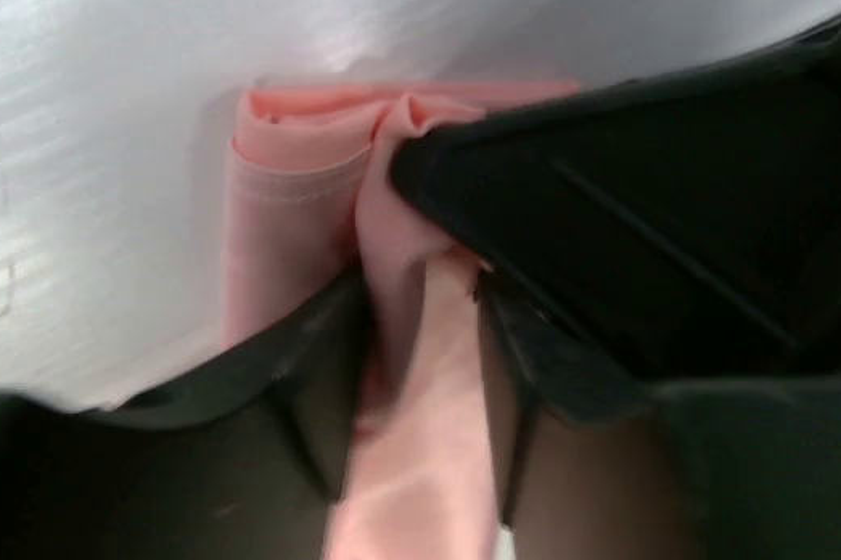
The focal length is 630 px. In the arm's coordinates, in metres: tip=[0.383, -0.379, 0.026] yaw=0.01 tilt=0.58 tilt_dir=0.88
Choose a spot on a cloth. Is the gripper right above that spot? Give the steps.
Cloth: at (312, 208)
Spot straight below the gripper: (418, 278)
Gap right in the image ≈ -0.024 m
Gap up in the image ≈ 0.025 m
Image right, in the arm's axes = (cos(yaw), sin(yaw)) = (cos(0.01), sin(0.01)) = (1.000, 0.010)
Image up, in the arm's axes = (-sin(yaw), cos(yaw)) = (-0.010, 1.000)
Move = gap right × image right + gap up × image up = -0.024 × (1.000, 0.010) + 0.025 × (-0.010, 1.000) = (-0.024, 0.025) m
New position = tip + move = (0.383, -0.379) + (-0.024, 0.025) = (0.359, -0.354) m
Length of the move = √((-0.024)² + 0.025²) = 0.035 m
Lined up (within 0.02 m)? 0.035 ≥ 0.02, so no
